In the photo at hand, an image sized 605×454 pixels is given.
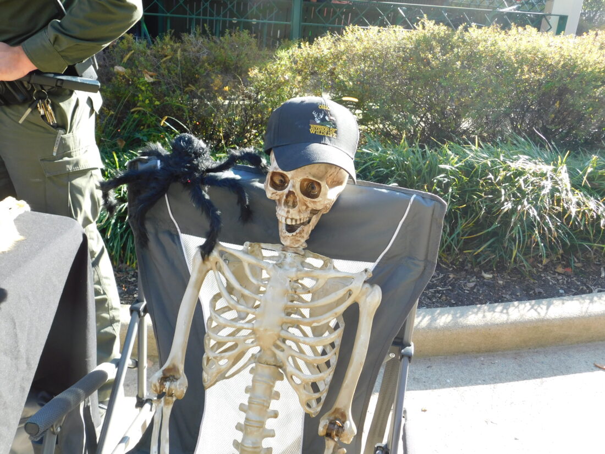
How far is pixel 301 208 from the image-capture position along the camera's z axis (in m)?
1.81

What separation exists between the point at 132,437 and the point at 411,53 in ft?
12.2

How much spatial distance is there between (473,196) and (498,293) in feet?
2.24

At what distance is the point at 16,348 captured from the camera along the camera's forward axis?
5.21 ft

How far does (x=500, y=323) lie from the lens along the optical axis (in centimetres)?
334

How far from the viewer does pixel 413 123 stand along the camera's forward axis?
4789mm

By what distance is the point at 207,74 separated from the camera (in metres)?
4.72

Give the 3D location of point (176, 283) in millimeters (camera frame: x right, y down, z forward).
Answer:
(-468, 209, 2113)

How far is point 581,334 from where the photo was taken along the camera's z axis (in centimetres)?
348

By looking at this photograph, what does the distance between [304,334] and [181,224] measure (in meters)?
0.62

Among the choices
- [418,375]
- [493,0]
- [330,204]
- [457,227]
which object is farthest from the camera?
[493,0]

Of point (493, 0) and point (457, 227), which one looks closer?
point (457, 227)

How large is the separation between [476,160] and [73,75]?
2.78 meters

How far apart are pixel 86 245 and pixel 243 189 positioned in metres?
0.59

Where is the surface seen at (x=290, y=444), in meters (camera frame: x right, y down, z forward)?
(-0.05, 0.81, 2.11)

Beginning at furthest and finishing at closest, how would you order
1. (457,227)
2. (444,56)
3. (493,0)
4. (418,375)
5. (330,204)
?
(493,0) > (444,56) > (457,227) > (418,375) > (330,204)

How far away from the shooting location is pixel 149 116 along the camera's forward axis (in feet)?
15.2

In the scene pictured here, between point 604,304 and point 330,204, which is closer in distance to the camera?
point 330,204

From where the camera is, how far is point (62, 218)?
1.98 metres

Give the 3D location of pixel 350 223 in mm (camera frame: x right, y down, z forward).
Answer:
(167, -13, 1987)

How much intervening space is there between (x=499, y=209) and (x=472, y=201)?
0.62 ft

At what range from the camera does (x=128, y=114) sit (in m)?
4.68

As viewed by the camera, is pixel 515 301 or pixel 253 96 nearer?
pixel 515 301
